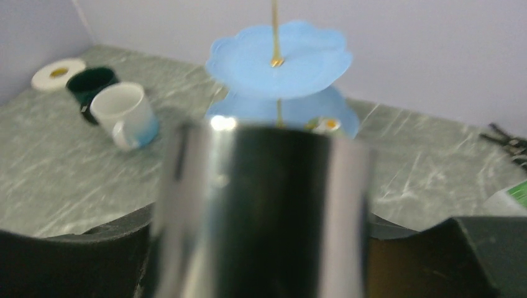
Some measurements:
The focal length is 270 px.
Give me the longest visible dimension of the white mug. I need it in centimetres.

12.1

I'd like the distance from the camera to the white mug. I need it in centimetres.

46.2

